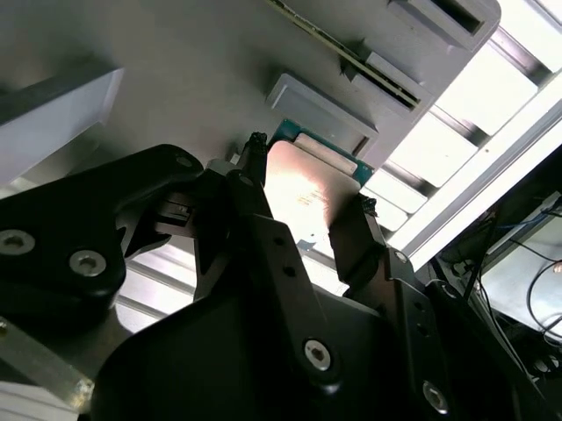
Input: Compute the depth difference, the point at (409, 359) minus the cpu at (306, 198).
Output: -7.6 cm
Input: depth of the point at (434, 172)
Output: 20.6 cm
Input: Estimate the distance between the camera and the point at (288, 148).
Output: 13.5 cm
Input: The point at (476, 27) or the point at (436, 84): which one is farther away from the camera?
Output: the point at (436, 84)
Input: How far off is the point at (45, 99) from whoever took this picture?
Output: 12.3 cm
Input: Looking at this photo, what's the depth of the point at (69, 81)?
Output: 14.1 cm
